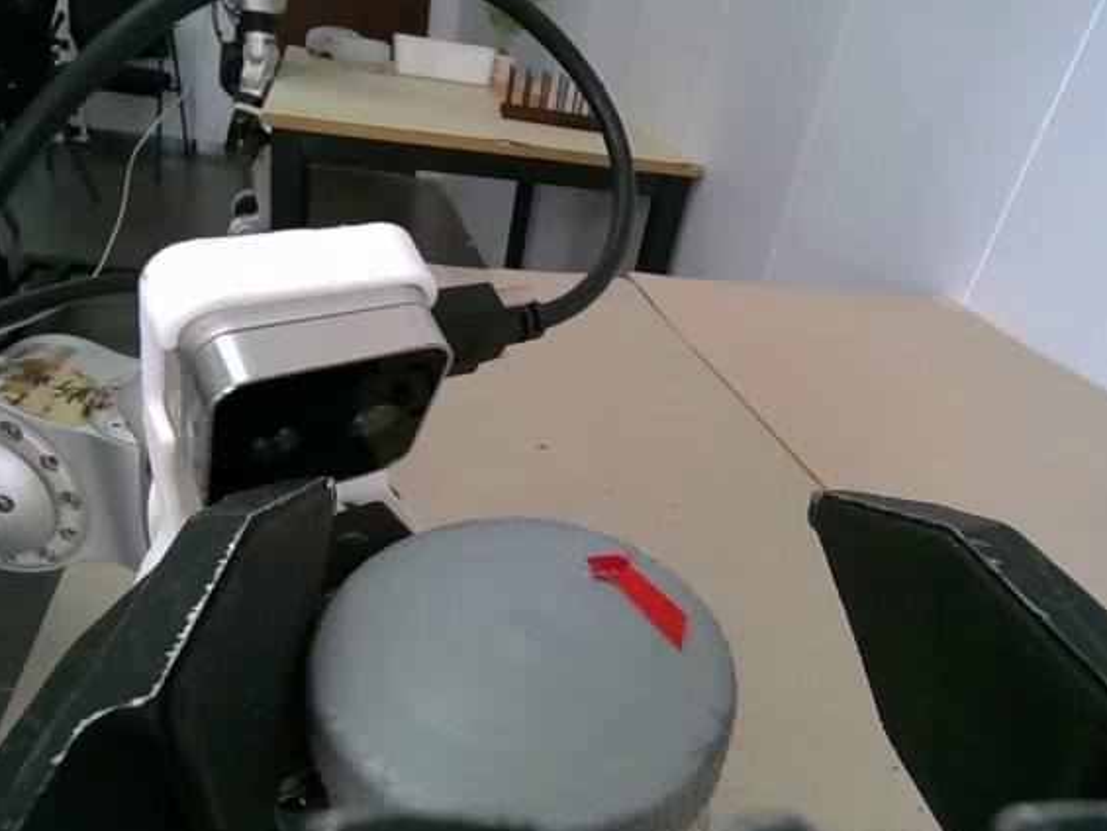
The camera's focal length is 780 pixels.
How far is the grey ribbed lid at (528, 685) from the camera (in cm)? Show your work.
True size ≈ 4.5 cm
Edge pixels: (318, 630), (729, 739)
Size in the image = √((729 − 318)² + (739 − 630)²) = 425 px
Depth = focal length × true size ÷ size in the image = 780 × 4.5 ÷ 425 = 8.3 cm
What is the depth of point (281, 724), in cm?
7.5
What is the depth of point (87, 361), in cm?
23.0
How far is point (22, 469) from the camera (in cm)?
20.5
